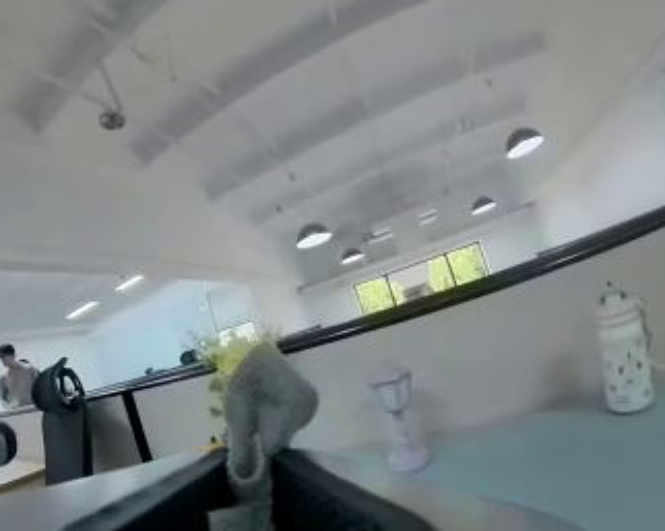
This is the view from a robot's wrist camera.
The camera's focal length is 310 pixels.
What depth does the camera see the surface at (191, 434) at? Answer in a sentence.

The z-distance from the camera to the surface at (191, 434) is 0.72 m.

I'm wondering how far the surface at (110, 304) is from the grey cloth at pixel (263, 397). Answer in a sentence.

The 3D distance between the grey cloth at pixel (263, 397) and the surface at (110, 304) comes to 6.37 m.

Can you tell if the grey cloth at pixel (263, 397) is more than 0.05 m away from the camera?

yes

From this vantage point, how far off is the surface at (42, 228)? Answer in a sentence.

The distance between the camera and the surface at (42, 228) comes out to 2.02 m.

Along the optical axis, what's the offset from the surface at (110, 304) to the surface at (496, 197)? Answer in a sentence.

From the viewpoint, the surface at (496, 197) is farther than the surface at (110, 304) by approximately 0.80 m.

